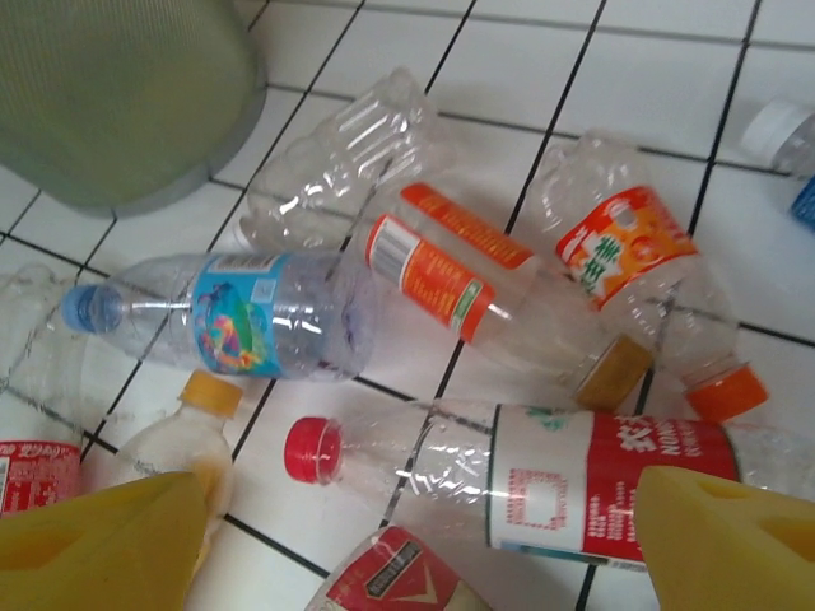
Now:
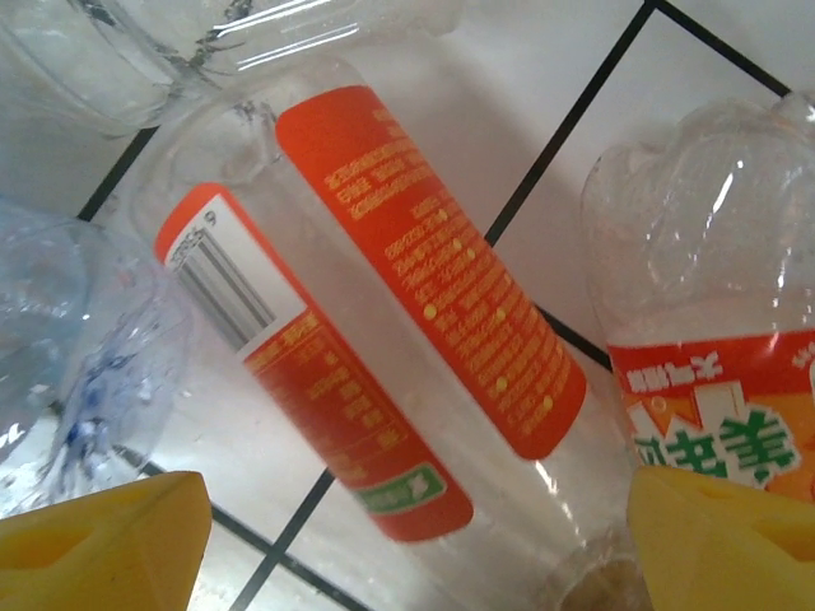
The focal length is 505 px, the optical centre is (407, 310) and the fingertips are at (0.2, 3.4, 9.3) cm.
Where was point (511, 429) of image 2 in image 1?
[500, 260]
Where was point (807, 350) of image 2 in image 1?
[608, 205]
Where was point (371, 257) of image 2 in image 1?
[437, 220]
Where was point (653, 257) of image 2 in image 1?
[555, 206]
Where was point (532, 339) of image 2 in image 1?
[502, 238]
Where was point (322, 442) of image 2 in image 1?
[436, 294]
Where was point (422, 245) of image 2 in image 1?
[453, 216]
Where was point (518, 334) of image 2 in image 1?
[496, 236]
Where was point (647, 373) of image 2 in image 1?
[567, 248]
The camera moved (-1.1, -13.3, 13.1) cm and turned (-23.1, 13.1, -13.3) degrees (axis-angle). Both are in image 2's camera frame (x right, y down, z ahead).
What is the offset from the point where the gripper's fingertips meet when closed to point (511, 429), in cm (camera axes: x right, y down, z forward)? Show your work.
In image 1: (500, 260)
Lens distortion: small
With the camera's turn undone = (500, 260) rotated by (23.1, -13.1, 13.3) degrees = (423, 50)
Disparity in y = 50 - 429 = -379 px
Pixels from centre = 50 - 310 = -260 px
Depth = (focal length * move down - pixels from centre * move ahead) / disparity = (505 * (-13.3) - (-260) * 13.1) / (-379) = (-6716.5 - (-3406)) / (-379) = -3310.5 / (-379) = 8.7 cm
Right of the camera = (x - centre x) * depth / focal length = (511 - 407) * 8.7 / 505 = 1.8 cm
Down from the camera = (y - centre y) * depth / focal length = (429 - 310) * 8.7 / 505 = 2.1 cm
Offset = (right, down, depth) - fingertips = (1.8, 2.1, 8.7) - (0.2, 3.4, 9.3) = (1.6, -1.3, -0.6) cm
Is that point where the fingertips would close? maybe
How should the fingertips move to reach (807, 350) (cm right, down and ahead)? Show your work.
In image 1: (608, 205)
Lens distortion: small
With the camera's turn undone = (608, 205) rotated by (23.1, -13.1, 13.3) degrees = (549, 23)
Disparity in y = 23 - 350 = -327 px
Pixels from centre = 23 - 310 = -287 px
Depth = (focal length * move down - pixels from centre * move ahead) / disparity = (505 * (-13.3) - (-287) * 13.1) / (-327) = (-6716.5 - (-3759.7)) / (-327) = -2956.8 / (-327) = 9.0 cm
Right of the camera = (x - centre x) * depth / focal length = (807 - 407) * 9.0 / 505 = 7.1 cm
Down from the camera = (y - centre y) * depth / focal length = (350 - 310) * 9.0 / 505 = 0.7 cm
Offset = (right, down, depth) - fingertips = (7.1, 0.7, 9.0) - (0.2, 3.4, 9.3) = (6.9, -2.7, -0.3) cm
Is that point where the fingertips would close? no
